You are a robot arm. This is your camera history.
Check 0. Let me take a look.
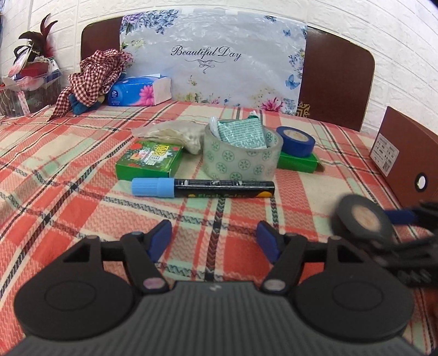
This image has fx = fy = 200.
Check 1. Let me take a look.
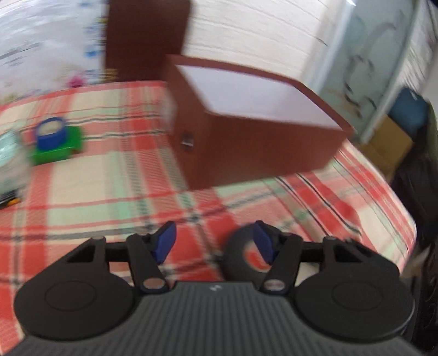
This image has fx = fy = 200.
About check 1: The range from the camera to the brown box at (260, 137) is 20.0 cm.
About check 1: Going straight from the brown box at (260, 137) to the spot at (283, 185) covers 11.2 cm.
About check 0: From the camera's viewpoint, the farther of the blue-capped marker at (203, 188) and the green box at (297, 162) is the green box.
